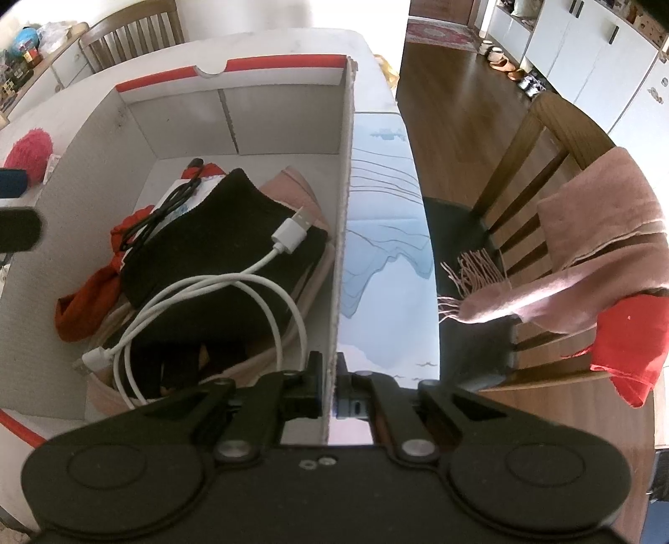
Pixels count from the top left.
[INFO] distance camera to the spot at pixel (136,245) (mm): 196
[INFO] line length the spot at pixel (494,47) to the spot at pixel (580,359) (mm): 2442
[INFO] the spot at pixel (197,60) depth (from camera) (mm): 369
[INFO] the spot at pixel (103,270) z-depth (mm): 197
